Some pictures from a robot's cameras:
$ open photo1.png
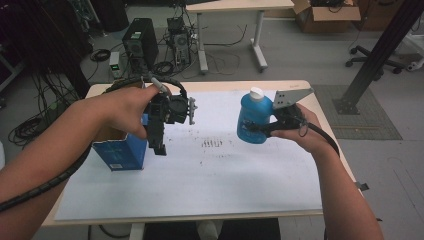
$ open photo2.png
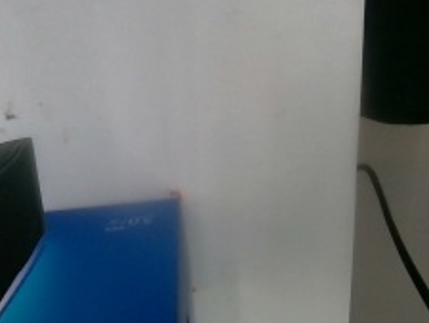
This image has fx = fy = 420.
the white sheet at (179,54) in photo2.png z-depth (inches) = 11
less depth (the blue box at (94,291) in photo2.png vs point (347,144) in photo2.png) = blue box at (94,291) in photo2.png
